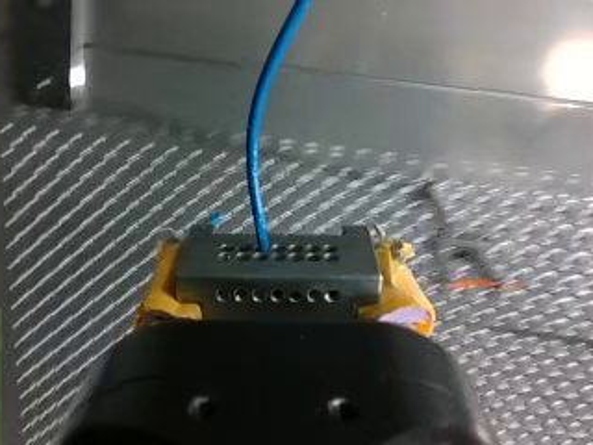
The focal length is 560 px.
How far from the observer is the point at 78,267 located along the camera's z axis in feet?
1.726

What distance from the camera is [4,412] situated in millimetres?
599

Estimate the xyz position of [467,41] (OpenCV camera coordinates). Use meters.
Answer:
(0.127, -0.134, 0.425)

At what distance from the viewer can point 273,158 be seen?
470 millimetres

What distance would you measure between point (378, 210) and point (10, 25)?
339mm

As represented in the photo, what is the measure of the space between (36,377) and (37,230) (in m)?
0.168

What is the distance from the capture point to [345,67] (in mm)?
440

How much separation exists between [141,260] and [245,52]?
0.212m

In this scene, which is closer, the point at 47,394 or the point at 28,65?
the point at 28,65

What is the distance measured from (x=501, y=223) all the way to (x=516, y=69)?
12.3 cm

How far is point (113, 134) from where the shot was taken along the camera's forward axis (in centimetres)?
47.7

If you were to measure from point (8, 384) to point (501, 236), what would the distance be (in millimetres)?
516

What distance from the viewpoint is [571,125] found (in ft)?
1.434

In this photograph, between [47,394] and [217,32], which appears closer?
[217,32]

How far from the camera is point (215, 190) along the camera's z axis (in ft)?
1.591

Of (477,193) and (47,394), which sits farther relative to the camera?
(47,394)

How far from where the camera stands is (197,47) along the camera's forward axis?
0.445 metres

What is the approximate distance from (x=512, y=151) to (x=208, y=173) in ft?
0.816

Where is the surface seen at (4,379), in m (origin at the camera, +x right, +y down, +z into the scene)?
(-0.310, 0.166, 0.582)

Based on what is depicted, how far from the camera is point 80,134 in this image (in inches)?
18.90

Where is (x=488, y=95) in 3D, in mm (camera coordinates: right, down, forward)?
(147, -97, 436)
